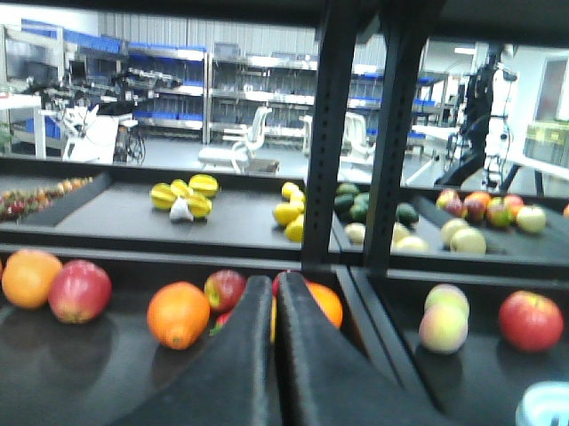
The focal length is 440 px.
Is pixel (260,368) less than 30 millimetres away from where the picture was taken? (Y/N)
N.
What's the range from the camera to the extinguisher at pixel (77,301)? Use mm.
Extinguisher not visible.
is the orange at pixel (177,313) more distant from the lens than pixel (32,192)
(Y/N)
N.
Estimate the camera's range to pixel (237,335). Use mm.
Roughly 83 millimetres.
